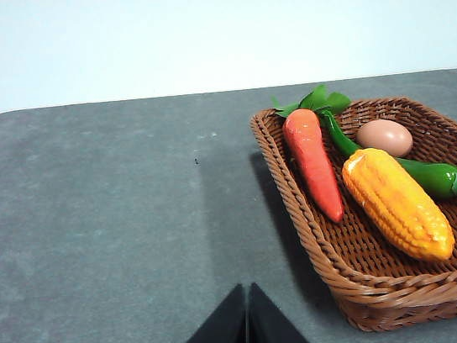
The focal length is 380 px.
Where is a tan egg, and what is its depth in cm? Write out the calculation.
Location: (385, 137)
Edges: (358, 128), (412, 144)
Apparent size = sqrt((412 - 358)^2 + (144 - 128)^2) = 56 px
Real size: about 5.9 cm
Depth = focal length * real size / apparent size = 380 * 5.9 / 56 = 40.0 cm
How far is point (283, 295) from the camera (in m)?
0.28
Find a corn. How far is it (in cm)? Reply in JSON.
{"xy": [398, 203], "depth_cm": 28.6}
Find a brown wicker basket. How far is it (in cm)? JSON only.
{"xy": [309, 226], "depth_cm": 24.8}
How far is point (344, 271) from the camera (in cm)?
20.8
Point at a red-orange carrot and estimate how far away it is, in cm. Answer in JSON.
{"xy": [316, 160], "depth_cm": 36.2}
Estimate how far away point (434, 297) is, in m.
0.20
